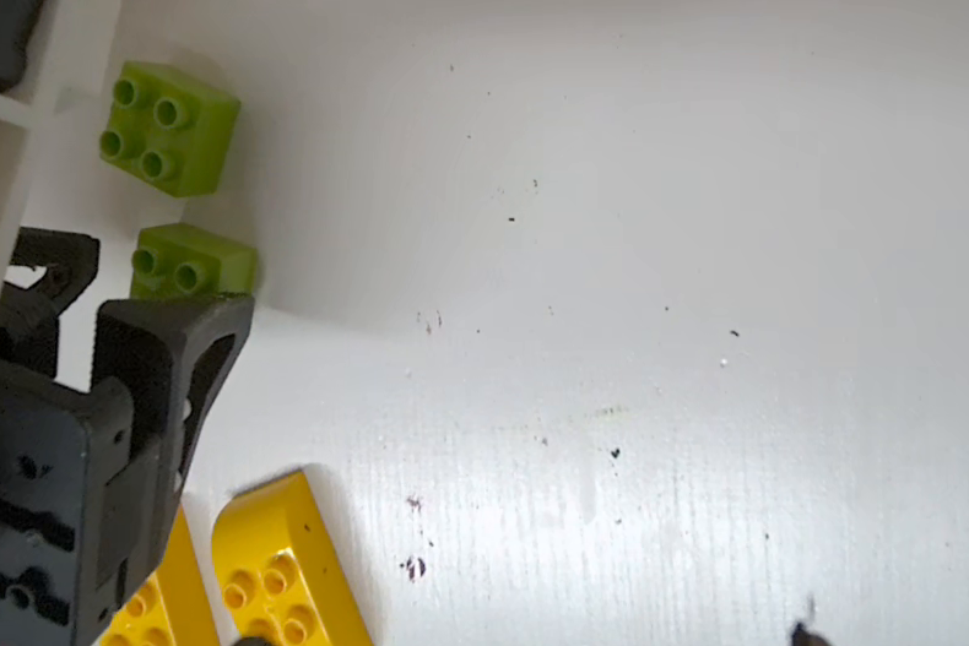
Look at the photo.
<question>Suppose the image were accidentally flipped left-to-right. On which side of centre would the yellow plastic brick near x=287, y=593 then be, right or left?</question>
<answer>Right.</answer>
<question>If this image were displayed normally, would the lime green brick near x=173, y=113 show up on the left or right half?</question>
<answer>Left.</answer>
